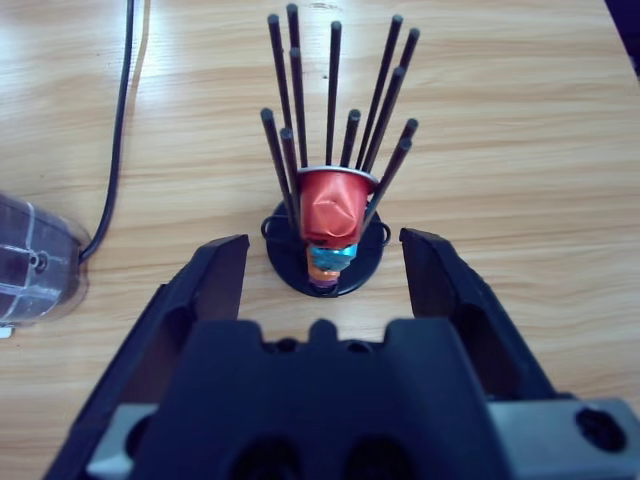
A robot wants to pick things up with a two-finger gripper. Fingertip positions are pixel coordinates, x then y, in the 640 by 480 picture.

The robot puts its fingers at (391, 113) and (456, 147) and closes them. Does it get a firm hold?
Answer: No

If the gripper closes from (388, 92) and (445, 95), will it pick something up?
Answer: No

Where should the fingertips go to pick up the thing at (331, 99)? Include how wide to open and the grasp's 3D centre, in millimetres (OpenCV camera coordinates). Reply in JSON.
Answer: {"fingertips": [[308, 83], [357, 87]], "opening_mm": 27, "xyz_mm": [3, -91, 161]}

